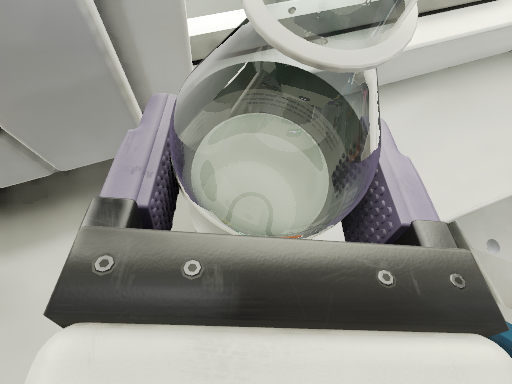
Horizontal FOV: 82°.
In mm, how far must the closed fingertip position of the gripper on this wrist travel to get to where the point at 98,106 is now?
87

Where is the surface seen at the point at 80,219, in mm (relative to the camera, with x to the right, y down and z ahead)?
(-132, 21, 222)

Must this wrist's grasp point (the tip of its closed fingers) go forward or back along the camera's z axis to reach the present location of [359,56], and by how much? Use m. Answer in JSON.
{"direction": "back", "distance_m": 0.081}

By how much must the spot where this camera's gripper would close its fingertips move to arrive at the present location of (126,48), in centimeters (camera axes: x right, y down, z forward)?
(-6.9, -5.0, 1.9)

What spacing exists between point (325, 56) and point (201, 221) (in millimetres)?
77

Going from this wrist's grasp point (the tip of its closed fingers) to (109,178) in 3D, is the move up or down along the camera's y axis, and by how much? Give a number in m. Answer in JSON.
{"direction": "down", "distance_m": 0.019}

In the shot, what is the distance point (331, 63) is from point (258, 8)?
0.050 feet

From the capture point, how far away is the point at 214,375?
51 mm

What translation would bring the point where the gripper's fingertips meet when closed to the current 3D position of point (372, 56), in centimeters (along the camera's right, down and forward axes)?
(1.5, 0.0, -8.1)

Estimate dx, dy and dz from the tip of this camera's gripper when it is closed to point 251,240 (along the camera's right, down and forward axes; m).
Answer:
(-0.005, 0.034, -0.061)

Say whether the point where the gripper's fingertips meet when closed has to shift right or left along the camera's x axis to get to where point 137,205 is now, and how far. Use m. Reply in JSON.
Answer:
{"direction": "left", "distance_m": 0.036}

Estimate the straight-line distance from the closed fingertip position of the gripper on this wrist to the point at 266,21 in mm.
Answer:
81

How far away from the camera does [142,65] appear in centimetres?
16.2

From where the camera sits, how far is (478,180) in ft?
0.91

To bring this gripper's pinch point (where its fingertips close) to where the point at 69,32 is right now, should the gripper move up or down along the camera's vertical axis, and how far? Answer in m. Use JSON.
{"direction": "up", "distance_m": 0.036}

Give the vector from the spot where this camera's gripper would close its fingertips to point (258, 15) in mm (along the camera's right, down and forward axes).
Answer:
(-4, -7, -81)

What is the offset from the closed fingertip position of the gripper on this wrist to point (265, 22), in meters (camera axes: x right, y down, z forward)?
(-0.003, -0.005, -0.081)

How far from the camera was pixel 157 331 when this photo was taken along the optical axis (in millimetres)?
55

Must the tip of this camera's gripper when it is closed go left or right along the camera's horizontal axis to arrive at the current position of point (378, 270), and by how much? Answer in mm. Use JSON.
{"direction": "right", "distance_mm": 24}
